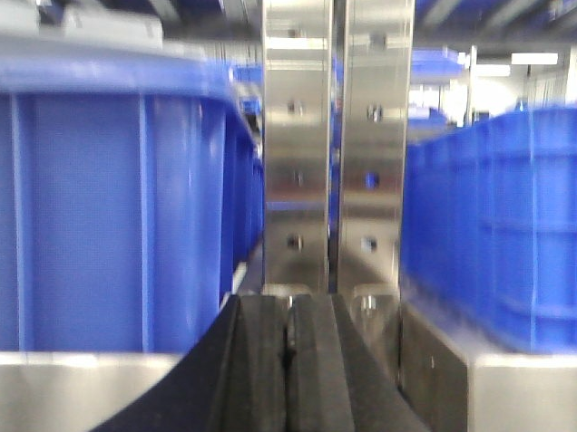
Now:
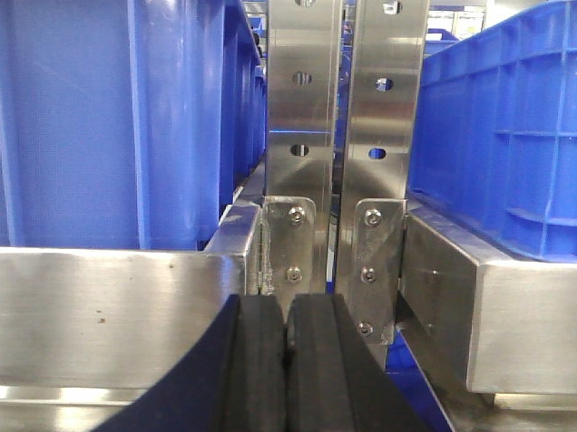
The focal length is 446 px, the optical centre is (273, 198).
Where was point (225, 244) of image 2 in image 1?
hidden
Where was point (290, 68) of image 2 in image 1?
[286, 168]
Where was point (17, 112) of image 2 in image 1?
[33, 219]
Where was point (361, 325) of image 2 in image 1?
hidden
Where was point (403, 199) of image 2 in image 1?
[396, 287]
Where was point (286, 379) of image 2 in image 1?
on the gripper
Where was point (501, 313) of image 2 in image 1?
[496, 411]
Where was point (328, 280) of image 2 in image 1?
hidden
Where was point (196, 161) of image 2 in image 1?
[198, 260]
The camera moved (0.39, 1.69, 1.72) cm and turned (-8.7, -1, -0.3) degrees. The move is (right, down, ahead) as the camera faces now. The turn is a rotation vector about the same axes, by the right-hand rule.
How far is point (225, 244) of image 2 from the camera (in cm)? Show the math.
In image 1: hidden, so can't triangulate
Estimated depth ≈ 23.7 cm
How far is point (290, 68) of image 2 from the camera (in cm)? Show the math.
In image 1: (286, 168)
Lens distortion: small
With the camera's turn undone = (286, 168) rotated by (8.7, 1, 0.3) degrees = (295, 99)
Disparity in y = 99 - 68 = 31 px
Pixels from centre = 99 - 198 = -99 px
Depth = (focal length × move down - pixels from centre × move ahead) / disparity = (446 × 1.69 - (-99) × 1.72) / 31 = (753.74 - (-170.28)) / 31 = 924.02 / 31 = 29.8 cm
